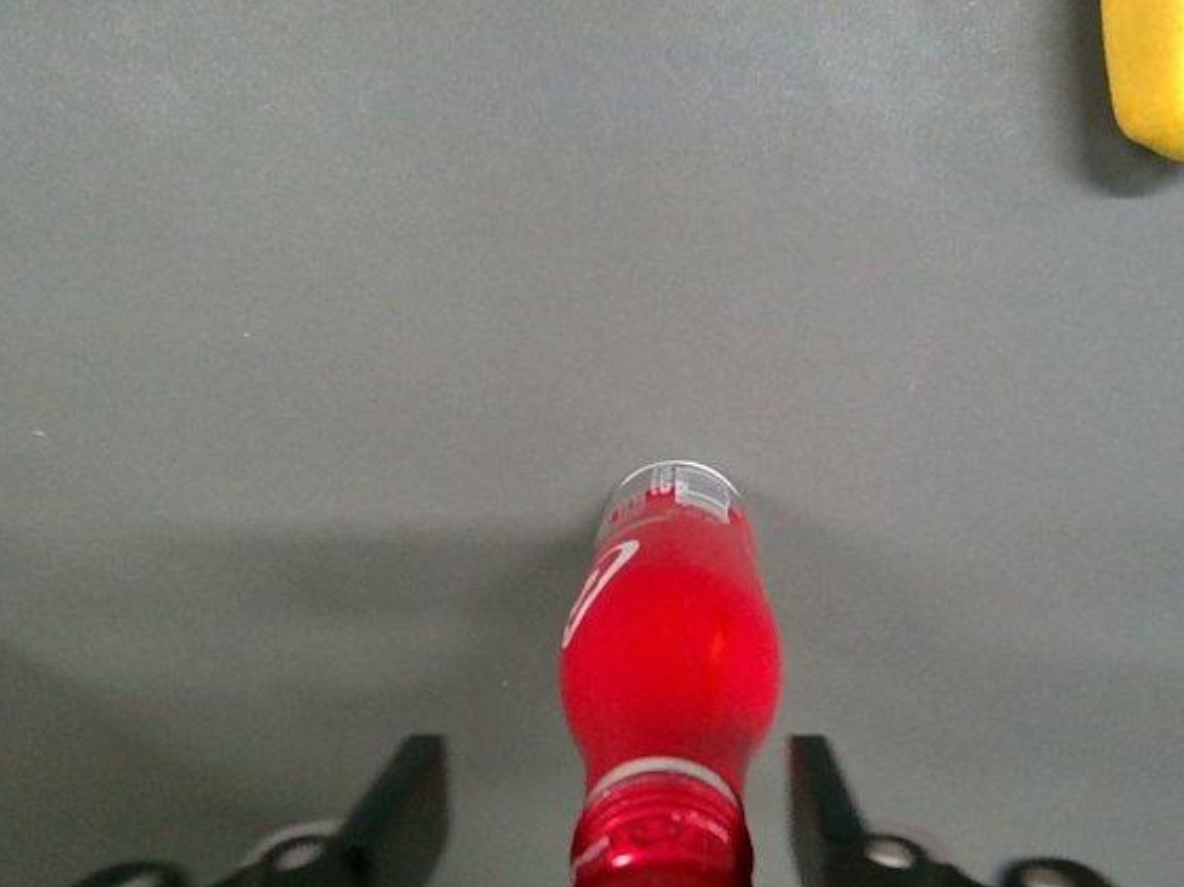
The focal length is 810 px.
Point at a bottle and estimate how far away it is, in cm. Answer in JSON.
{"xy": [669, 679], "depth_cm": 16.3}
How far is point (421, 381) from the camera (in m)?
0.275
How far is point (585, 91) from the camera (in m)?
0.251
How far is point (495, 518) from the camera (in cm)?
28.7
